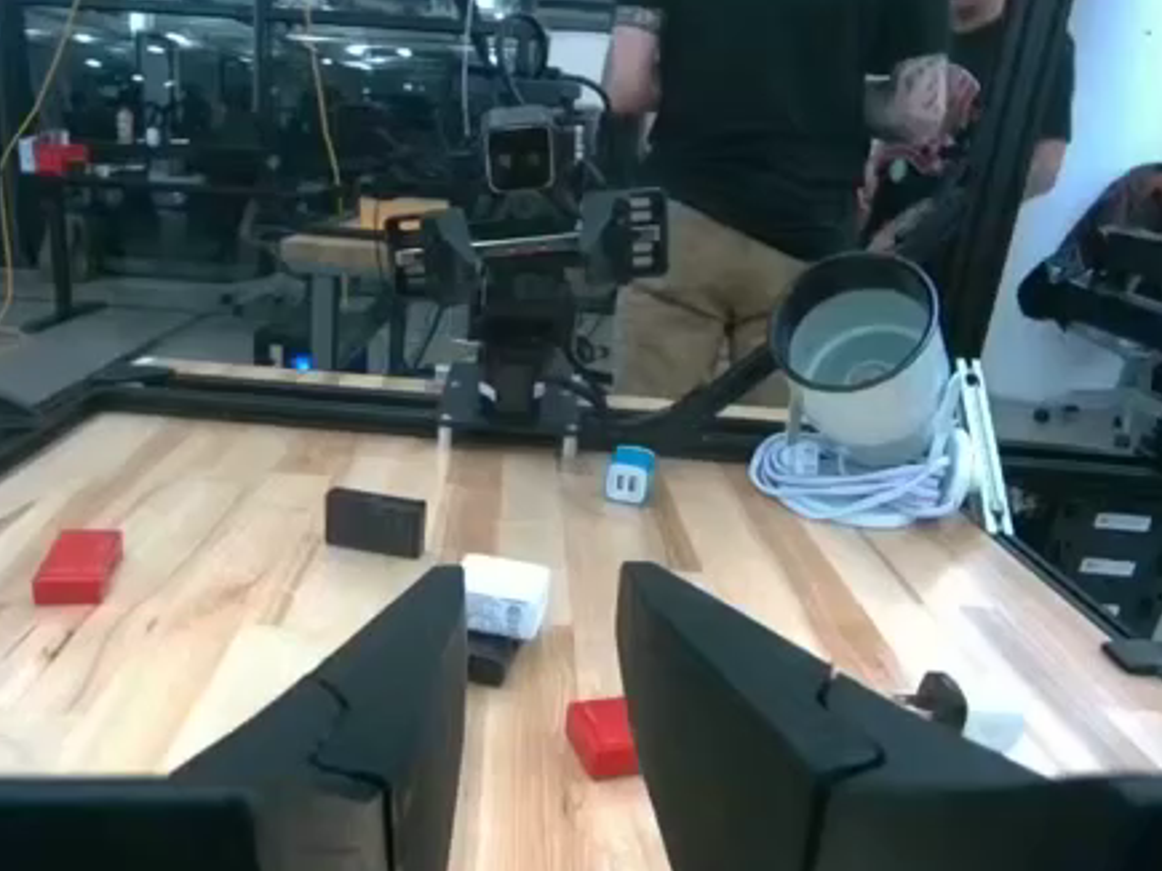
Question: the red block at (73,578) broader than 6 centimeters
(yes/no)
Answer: No.

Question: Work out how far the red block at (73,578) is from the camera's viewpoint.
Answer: 46.2 centimeters.

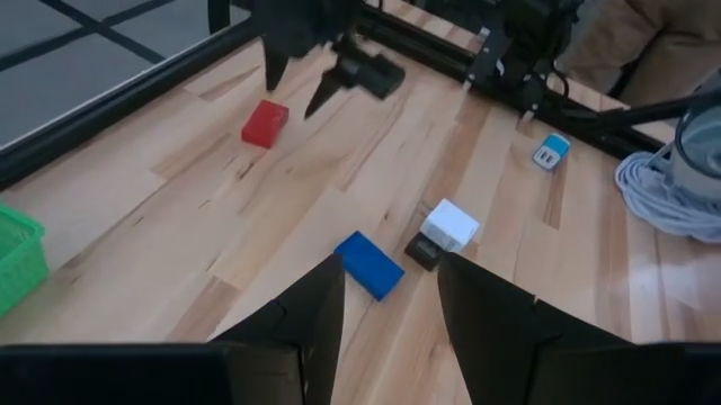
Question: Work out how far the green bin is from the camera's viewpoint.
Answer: 25.1 centimeters.

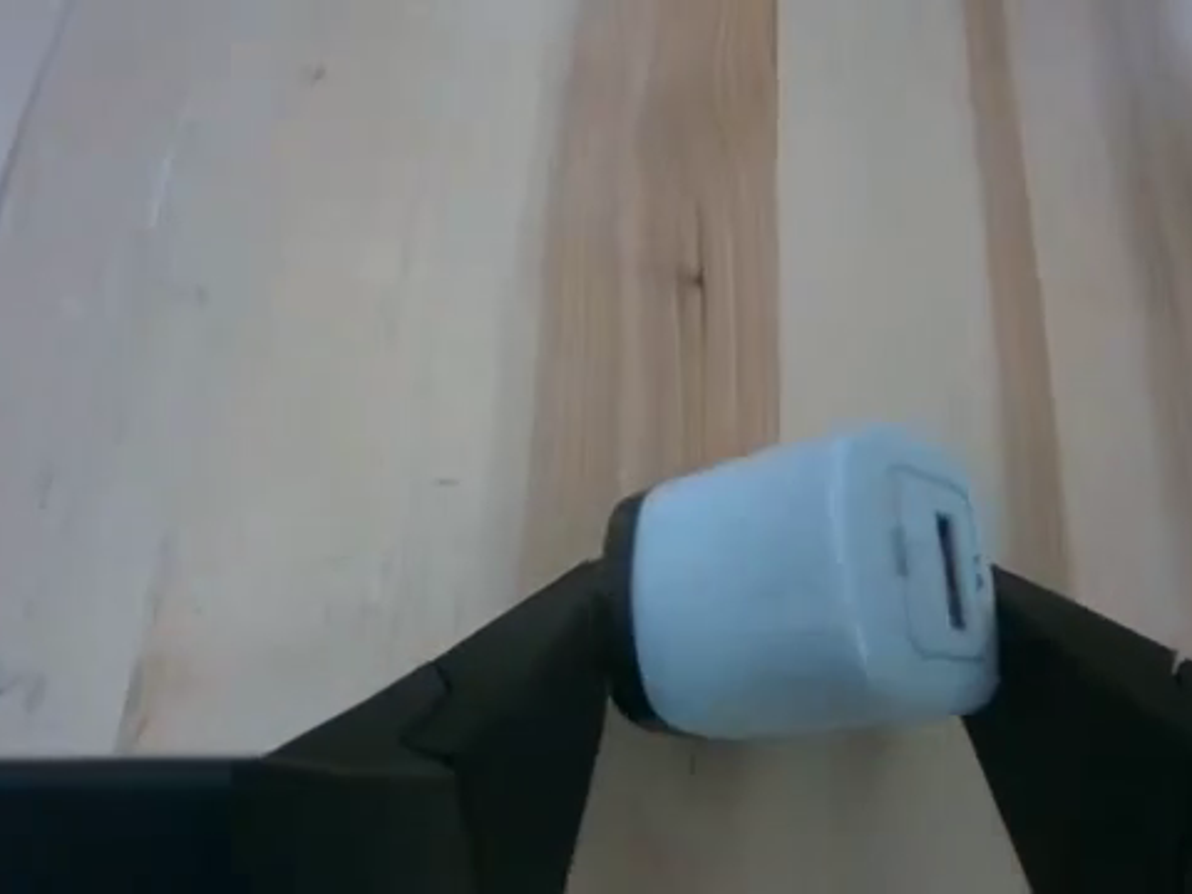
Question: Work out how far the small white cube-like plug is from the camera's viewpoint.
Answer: 7.8 centimeters.

